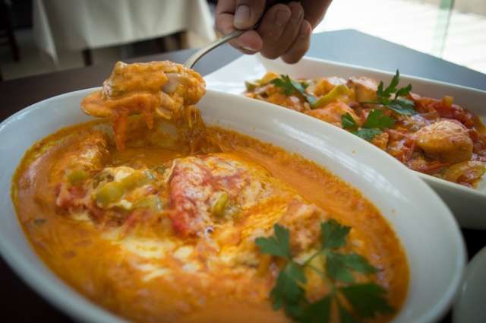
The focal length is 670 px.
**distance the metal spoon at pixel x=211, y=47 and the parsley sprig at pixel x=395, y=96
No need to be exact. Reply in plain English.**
The straight-line distance between the metal spoon at pixel x=211, y=47 and the parsley sprig at pixel x=395, y=96 is 20 cm.

